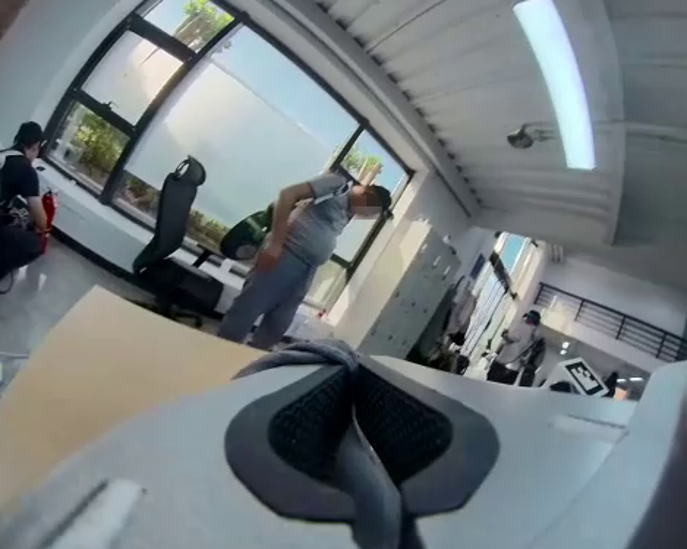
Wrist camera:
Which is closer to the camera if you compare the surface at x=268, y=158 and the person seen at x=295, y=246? person seen at x=295, y=246
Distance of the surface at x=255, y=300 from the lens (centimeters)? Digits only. 115.6
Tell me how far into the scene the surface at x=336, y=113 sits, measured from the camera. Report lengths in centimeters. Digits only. 191.4
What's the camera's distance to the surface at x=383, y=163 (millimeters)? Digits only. 2345
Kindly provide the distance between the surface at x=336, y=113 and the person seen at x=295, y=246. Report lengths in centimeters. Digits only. 170.2
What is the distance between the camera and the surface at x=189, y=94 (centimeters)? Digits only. 129.2
